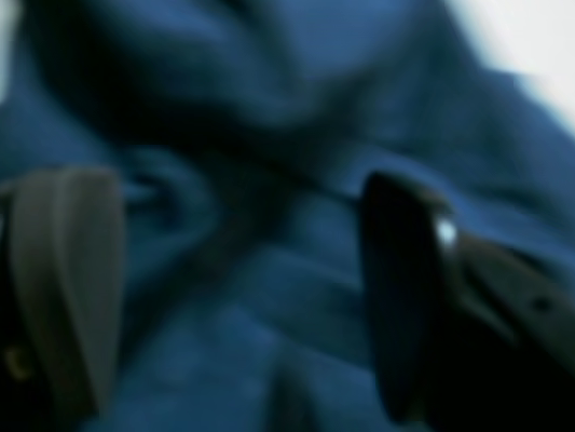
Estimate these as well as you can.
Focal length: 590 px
**Question:** Depth reading at point x=307, y=302? Roughly is fine. Spell it out.
**Answer:** nineteen centimetres

**Question:** What is the Euclidean distance between point x=353, y=129 and point x=269, y=430? Roughly is fine. Spell it out.
**Answer:** ten centimetres

**Question:** distance from camera to point x=283, y=310? Roughly is fine. Spell it out.
**Answer:** nineteen centimetres

**Question:** Estimate the distance between the camera and point x=19, y=46. Roughly is fine. Spell it out.
**Answer:** twenty centimetres

**Question:** I'm wondering how far point x=106, y=151 is from point x=19, y=46. Roughly is fine. Spell it out.
**Answer:** five centimetres

**Question:** Need to know how much deeper point x=353, y=129 is than point x=269, y=430. Roughly is fine. Spell it out.
**Answer:** three centimetres

**Question:** How far back from the lens is point x=495, y=180? Roughly is fine. Spell it out.
**Answer:** twenty-two centimetres

**Question:** How much distance separates the camera from point x=106, y=151? Roughly is fine. Spell it out.
**Answer:** twenty centimetres

